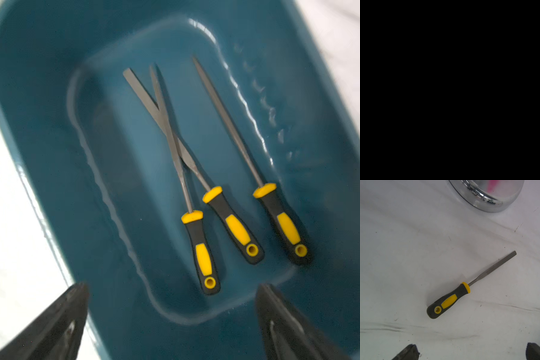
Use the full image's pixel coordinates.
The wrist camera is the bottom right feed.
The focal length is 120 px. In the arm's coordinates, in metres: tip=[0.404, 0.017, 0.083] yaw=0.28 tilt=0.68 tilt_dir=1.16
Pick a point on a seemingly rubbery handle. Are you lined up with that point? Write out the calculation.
Seemingly rubbery handle: pixel (449, 300)
Where the gripper would land if lowered straight down: (443, 324)
Offset right in the picture ~ 0.003 m
Offset up in the picture ~ 0.031 m
Picture right, in the arm's axes = (cos(yaw), sin(yaw)) = (cos(0.28), sin(0.28)) = (0.961, 0.276)
Picture up, in the arm's axes = (-sin(yaw), cos(yaw)) = (-0.276, 0.961)
Move = offset right * picture right + offset up * picture up = 0.003 * (0.961, 0.276) + 0.031 * (-0.276, 0.961) = (-0.006, 0.031) m
New position = tip + move = (0.404, 0.017) + (-0.006, 0.031) = (0.398, 0.048) m
Distance to move = sqrt((-0.006)**2 + 0.031**2) = 0.032 m
Lined up (within 0.02 m)? 0.032 >= 0.02, so no
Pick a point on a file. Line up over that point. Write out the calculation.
File: pixel (464, 288)
Where the gripper would land if lowered straight down: (443, 324)
Offset right in the picture ~ 0.025 m
Offset up in the picture ~ 0.045 m
Picture right, in the arm's axes = (cos(yaw), sin(yaw)) = (cos(0.28), sin(0.28)) = (0.961, 0.276)
Picture up, in the arm's axes = (-sin(yaw), cos(yaw)) = (-0.276, 0.961)
Move = offset right * picture right + offset up * picture up = 0.025 * (0.961, 0.276) + 0.045 * (-0.276, 0.961) = (0.012, 0.050) m
New position = tip + move = (0.404, 0.017) + (0.012, 0.050) = (0.416, 0.067) m
Distance to move = sqrt(0.012**2 + 0.050**2) = 0.051 m
Lined up before moving (within 0.02 m)? 0.051 >= 0.02, so no
